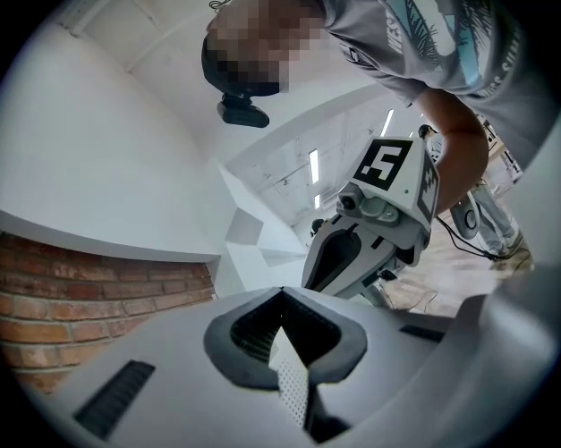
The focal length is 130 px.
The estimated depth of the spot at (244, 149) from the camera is 103 cm.
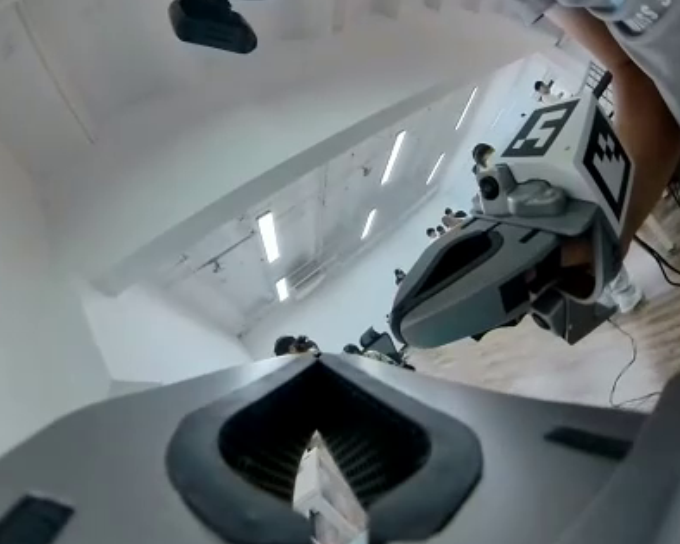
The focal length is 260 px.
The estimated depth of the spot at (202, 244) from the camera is 276 cm.
